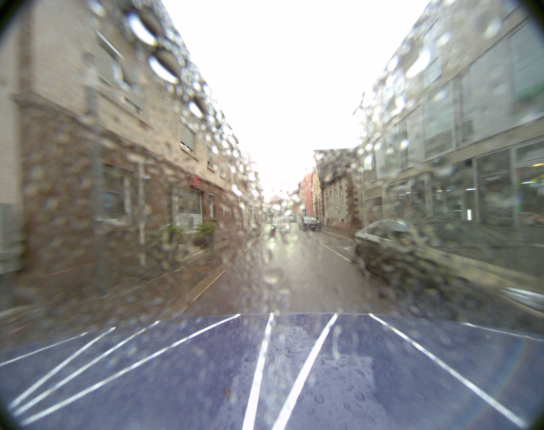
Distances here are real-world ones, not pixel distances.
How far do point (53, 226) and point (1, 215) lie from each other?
0.60 metres

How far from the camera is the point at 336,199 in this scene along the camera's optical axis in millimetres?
22908

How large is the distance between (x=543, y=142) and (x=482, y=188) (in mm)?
1703

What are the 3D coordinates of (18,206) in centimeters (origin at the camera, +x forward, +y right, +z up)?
(299, -399, 17)

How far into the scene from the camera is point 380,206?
59.8 ft

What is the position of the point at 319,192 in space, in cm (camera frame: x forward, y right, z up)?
(3073, 740, 392)

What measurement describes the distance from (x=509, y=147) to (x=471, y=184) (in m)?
2.48

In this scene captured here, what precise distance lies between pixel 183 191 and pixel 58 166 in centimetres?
482

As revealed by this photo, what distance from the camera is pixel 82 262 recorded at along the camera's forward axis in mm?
3713

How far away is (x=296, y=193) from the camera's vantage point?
212 ft

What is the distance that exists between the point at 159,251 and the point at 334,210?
21333 millimetres

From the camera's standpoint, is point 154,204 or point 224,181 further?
point 224,181

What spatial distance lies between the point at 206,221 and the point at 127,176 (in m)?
5.25

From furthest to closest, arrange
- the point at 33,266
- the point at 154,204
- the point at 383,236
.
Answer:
the point at 154,204, the point at 383,236, the point at 33,266

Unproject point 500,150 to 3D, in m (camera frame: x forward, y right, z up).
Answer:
(5.57, 6.63, 1.94)

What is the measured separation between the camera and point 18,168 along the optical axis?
116 inches

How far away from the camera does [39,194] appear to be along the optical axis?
3102 millimetres

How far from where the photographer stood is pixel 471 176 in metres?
6.61

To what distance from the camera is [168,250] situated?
5.38 meters

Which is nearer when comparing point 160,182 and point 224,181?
point 160,182

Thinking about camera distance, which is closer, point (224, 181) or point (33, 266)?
point (33, 266)

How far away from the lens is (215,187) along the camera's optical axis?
1153 centimetres

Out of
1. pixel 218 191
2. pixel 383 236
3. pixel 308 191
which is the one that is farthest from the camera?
pixel 308 191
